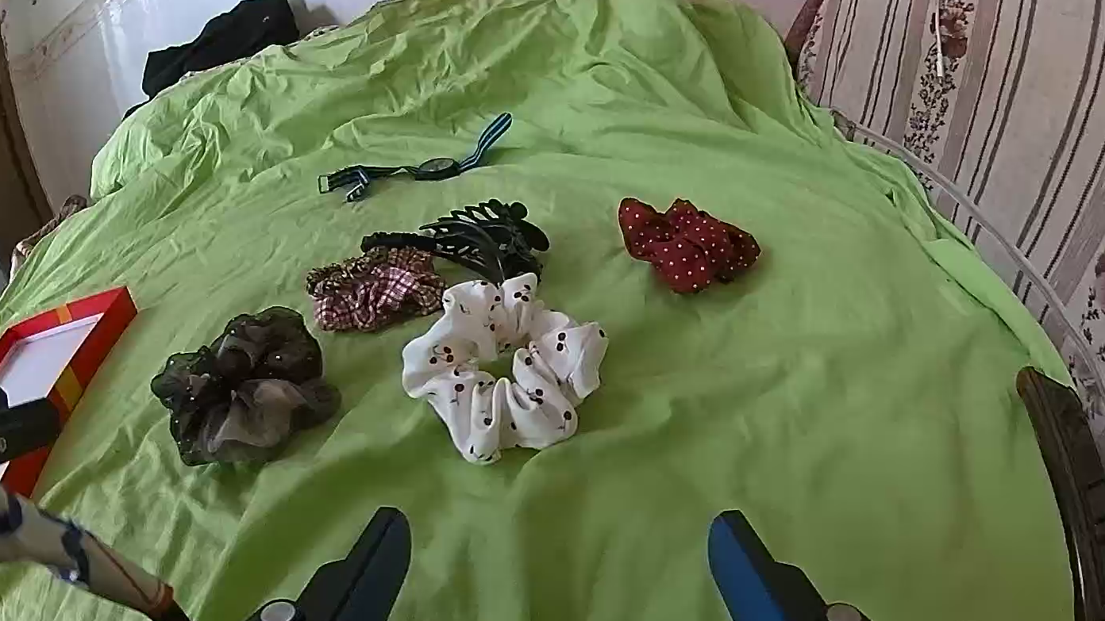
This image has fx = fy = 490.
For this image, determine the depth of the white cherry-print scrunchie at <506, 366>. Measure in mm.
217
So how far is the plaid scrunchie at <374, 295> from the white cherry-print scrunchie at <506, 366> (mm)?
112
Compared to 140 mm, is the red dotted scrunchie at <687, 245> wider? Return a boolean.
False
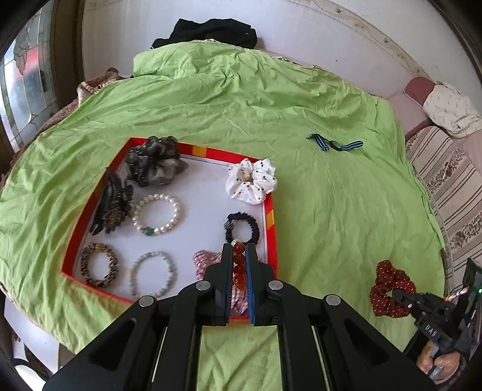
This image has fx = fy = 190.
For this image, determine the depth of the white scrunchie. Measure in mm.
287
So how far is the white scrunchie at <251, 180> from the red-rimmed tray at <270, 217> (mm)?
65
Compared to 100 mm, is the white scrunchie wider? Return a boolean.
False
